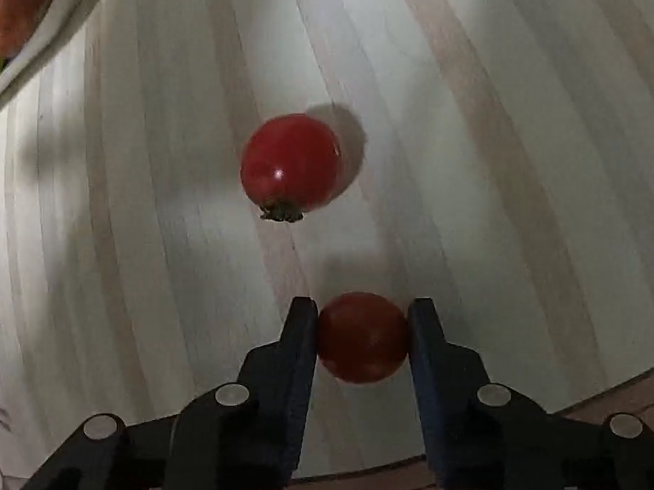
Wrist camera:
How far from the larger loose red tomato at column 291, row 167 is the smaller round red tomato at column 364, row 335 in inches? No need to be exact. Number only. 2
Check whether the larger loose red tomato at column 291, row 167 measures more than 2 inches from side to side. no
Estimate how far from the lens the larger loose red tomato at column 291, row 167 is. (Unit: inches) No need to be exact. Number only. 5
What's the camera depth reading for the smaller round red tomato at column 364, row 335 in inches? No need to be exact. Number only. 4
